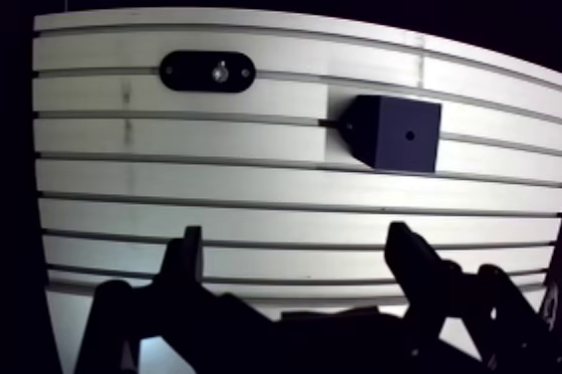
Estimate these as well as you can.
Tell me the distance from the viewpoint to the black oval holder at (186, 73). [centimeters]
The range from the camera to the black oval holder at (186, 73) is 39.6 centimeters.

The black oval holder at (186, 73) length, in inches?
The overall length of the black oval holder at (186, 73) works out to 4.1 inches.

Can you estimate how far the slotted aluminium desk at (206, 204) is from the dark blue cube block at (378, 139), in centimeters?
The real-world distance between the dark blue cube block at (378, 139) and the slotted aluminium desk at (206, 204) is approximately 20.8 centimeters.

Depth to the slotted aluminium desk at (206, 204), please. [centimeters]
Looking through the camera, the slotted aluminium desk at (206, 204) is about 45.0 centimeters away.

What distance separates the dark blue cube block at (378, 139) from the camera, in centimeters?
Measured from the camera, the dark blue cube block at (378, 139) is 35.7 centimeters away.

